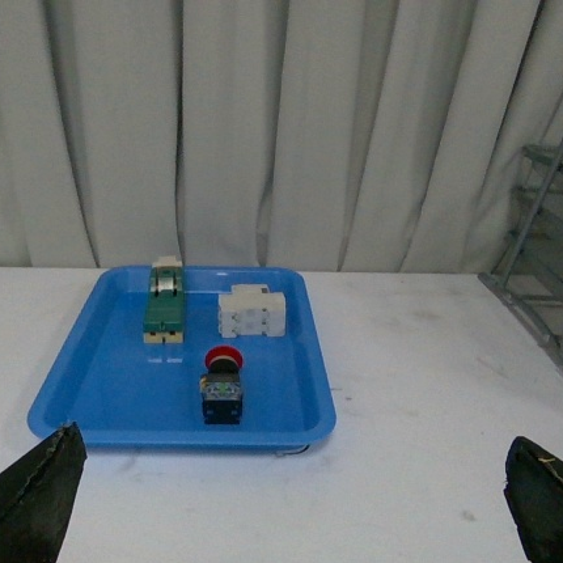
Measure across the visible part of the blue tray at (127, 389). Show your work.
True size ≈ 26.2 cm
Opposite edges: (57, 355), (321, 359)
Size in the image = sqrt((321 - 57)^2 + (359 - 355)^2) = 264 px
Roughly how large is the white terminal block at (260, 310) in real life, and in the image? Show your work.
True size ≈ 7.4 cm
Opposite edges: (219, 310), (284, 310)
Size in the image = 284 - 219 = 65 px
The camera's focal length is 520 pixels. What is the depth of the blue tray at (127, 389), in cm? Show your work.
Distance from the camera = focal length * true size / size in the image = 520 * 26.2 / 264 = 51.6 cm
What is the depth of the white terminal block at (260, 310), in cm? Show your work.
Distance from the camera = focal length * true size / size in the image = 520 * 7.4 / 65 = 59.2 cm
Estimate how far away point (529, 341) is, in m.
0.609
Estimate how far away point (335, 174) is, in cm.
67.0
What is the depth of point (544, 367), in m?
0.564
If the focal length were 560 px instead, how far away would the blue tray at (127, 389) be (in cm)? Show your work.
Distance from the camera = focal length * true size / size in the image = 560 * 26.2 / 264 = 55.6 cm
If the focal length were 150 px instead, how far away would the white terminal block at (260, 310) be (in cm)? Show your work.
Distance from the camera = focal length * true size / size in the image = 150 * 7.4 / 65 = 17.1 cm
